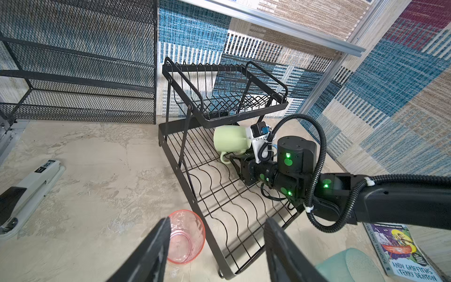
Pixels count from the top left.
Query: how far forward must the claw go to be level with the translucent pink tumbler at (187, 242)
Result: 15.7 cm
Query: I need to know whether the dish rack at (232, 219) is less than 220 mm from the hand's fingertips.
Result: no
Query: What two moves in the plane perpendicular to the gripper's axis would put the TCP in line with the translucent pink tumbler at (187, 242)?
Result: left: 7.0 cm; down: 27.5 cm
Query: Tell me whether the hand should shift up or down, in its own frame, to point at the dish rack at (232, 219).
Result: down
